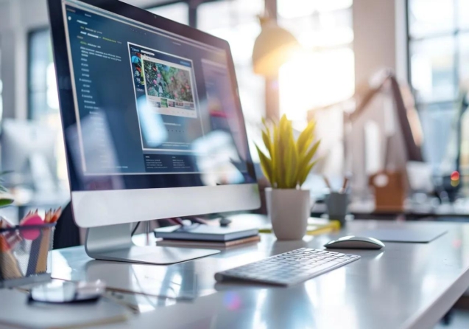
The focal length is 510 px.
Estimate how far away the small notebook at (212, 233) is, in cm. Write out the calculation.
Opposite edges: (154, 230), (257, 235)
Actual span ≈ 23.0 cm
Span in the image = √((257 - 154)² + (235 - 230)²) = 103 px
Distance = focal length · actual span / span in the image = 510 · 23.0 / 103 = 113.9 cm
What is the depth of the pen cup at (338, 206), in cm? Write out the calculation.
Opposite edges: (341, 192), (341, 226)
Actual span ≈ 10.1 cm
Span in the image = 226 - 192 = 34 px
Distance = focal length · actual span / span in the image = 510 · 10.1 / 34 = 151.5 cm
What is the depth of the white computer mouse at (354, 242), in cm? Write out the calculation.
Opposite edges: (324, 245), (384, 246)
Actual span ≈ 11.8 cm
Span in the image = √((384 - 324)² + (246 - 245)²) = 60 px
Distance = focal length · actual span / span in the image = 510 · 11.8 / 60 = 100.3 cm
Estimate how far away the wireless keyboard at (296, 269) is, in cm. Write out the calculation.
Opposite edges: (215, 278), (360, 256)
Actual span ≈ 20.8 cm
Span in the image = √((360 - 215)² + (278 - 256)²) = 147 px
Distance = focal length · actual span / span in the image = 510 · 20.8 / 147 = 72.2 cm
